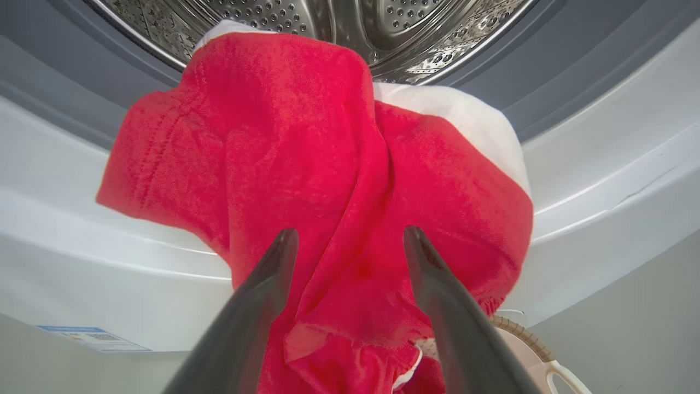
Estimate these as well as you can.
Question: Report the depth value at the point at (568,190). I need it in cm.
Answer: 16.5

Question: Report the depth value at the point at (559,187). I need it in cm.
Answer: 16.7

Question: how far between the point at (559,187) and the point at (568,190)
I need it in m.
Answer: 0.005

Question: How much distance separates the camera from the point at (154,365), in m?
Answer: 0.351

